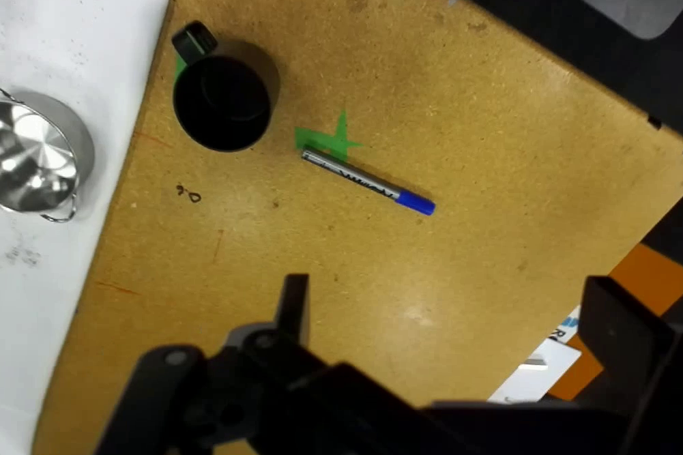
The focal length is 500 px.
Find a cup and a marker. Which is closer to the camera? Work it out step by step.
Cup: at (226, 87), depth ≈ 49.5 cm
Marker: at (407, 200), depth ≈ 58.1 cm
Compare the depths: 49.5 < 58.1
Answer: cup
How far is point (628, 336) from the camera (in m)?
0.134
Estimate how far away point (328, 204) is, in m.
0.601
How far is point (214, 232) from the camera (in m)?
0.618
